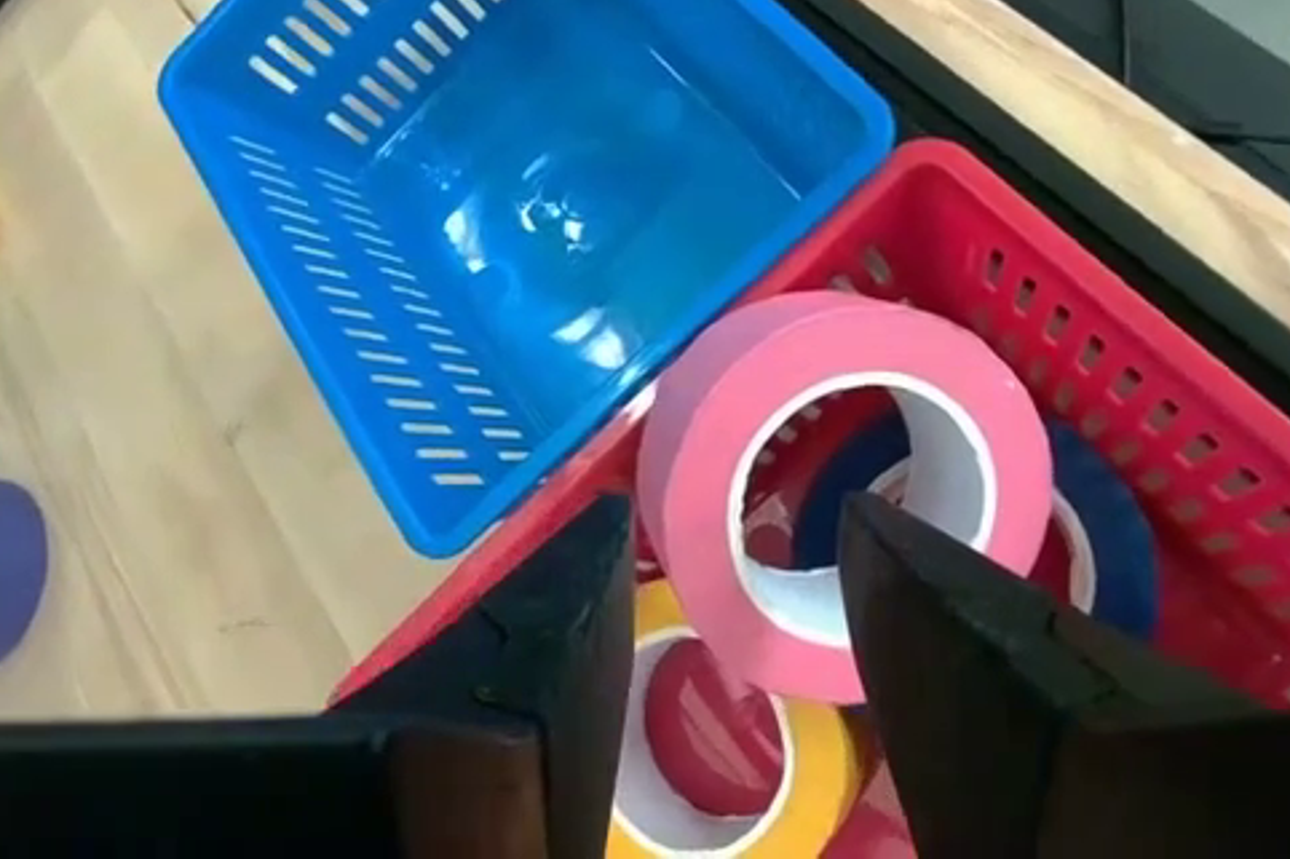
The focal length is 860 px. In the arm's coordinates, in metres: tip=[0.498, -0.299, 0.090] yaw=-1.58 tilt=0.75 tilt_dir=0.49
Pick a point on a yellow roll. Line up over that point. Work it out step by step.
Yellow roll: pixel (820, 780)
Where the gripper would land: (878, 565)
Offset right in the picture ≈ -0.009 m
Offset up in the picture ≈ -0.039 m
Picture right, in the arm's axes = (cos(yaw), sin(yaw)) = (cos(-1.58), sin(-1.58)) = (-0.009, -1.000)
Picture up, in the arm's axes = (-sin(yaw), cos(yaw)) = (1.000, -0.009)
Move = offset right × picture right + offset up × picture up = -0.009 × (-0.009, -1.000) + (-0.039) × (1.000, -0.009) = (-0.039, 0.009) m
New position = tip + move = (0.498, -0.299) + (-0.039, 0.009) = (0.459, -0.290) m
Length of the move = √((-0.039)² + 0.009²) = 0.040 m
Lined up already (within 0.02 m)? 0.040 ≥ 0.02, so no
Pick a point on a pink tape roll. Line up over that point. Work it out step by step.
Pink tape roll: pixel (806, 346)
Where the gripper would land: (878, 565)
Offset right in the picture ≈ 0.006 m, after correcting for the viewing angle (in raw pixels, the point is left of the landing spot)
Offset up in the picture ≈ 0.026 m
Picture right, in the arm's axes = (cos(yaw), sin(yaw)) = (cos(-1.58), sin(-1.58)) = (-0.009, -1.000)
Picture up, in the arm's axes = (-sin(yaw), cos(yaw)) = (1.000, -0.009)
Move = offset right × picture right + offset up × picture up = 0.006 × (-0.009, -1.000) + 0.026 × (1.000, -0.009) = (0.026, -0.006) m
New position = tip + move = (0.498, -0.299) + (0.026, -0.006) = (0.524, -0.305) m
Length of the move = √(0.026² + (-0.006)²) = 0.027 m
Lined up already (within 0.02 m)? 0.027 ≥ 0.02, so no
